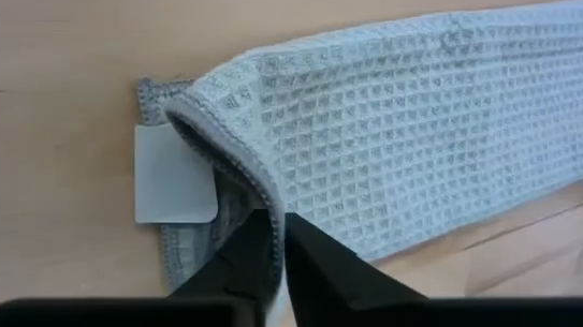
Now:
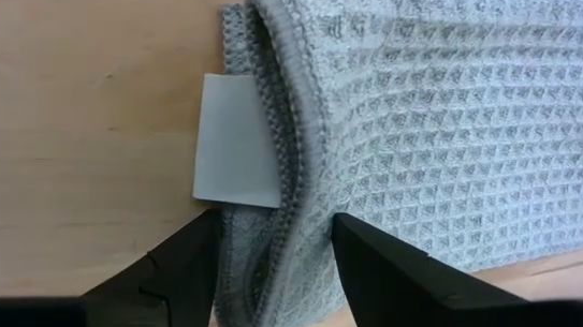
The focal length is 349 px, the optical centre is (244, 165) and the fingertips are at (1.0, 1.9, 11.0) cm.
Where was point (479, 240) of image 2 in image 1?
[388, 225]
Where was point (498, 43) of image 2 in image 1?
[351, 73]
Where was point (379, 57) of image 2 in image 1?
[259, 104]
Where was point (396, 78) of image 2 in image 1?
[276, 114]
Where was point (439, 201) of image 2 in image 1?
[345, 198]
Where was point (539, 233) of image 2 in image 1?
[439, 210]
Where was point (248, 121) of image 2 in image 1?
[174, 159]
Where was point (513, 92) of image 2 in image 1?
[380, 105]
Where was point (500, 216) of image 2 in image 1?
[402, 202]
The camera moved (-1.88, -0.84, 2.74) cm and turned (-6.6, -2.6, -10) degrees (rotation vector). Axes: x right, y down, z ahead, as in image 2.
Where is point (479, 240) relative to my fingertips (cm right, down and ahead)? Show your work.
Match in image 1: (388, 225)
Lens distortion: small
Corrected for the turn = (388, 225) rotated by (6.6, 2.6, 10) degrees = (395, 211)
Disparity in x = 395 - 479 = -84 px
Pixels from centre = 395 - 244 = 151 px
Depth = (focal length × move right - pixels from centre × move ahead) / disparity = (349 × (-1.88) - 151 × 2.74) / (-84) = (-656.12 - 413.74) / (-84) = -1069.86 / (-84) = 12.7 cm
Right of the camera ≈ 8.7 cm
Down from the camera ≈ 2.8 cm
Offset = (right, down, depth) - fingertips = (8.7, 2.8, 12.7) - (1.0, 1.9, 11.0) = (7.7, 0.9, 1.7) cm
Between the fingers? no
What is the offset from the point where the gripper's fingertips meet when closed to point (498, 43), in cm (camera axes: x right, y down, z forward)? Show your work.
Match in image 1: (351, 73)
Lens distortion: small
Corrected for the turn = (351, 73) rotated by (6.6, 2.6, 10) degrees = (391, 50)
Disparity in x = 391 - 498 = -107 px
Pixels from centre = 391 - 244 = 147 px
Depth = (focal length × move right - pixels from centre × move ahead) / disparity = (349 × (-1.88) - 147 × 2.74) / (-107) = (-656.12 - 402.78) / (-107) = -1058.9 / (-107) = 9.9 cm
Right of the camera = (x - centre x) × depth / focal length = (498 - 244) × 9.9 / 349 = 7.2 cm
Down from the camera = (y - centre y) × depth / focal length = (43 - 165) × 9.9 / 349 = -3.5 cm
Offset = (right, down, depth) - fingertips = (7.2, -3.5, 9.9) - (1.0, 1.9, 11.0) = (6.2, -5.4, -1.1) cm
Between the fingers? no
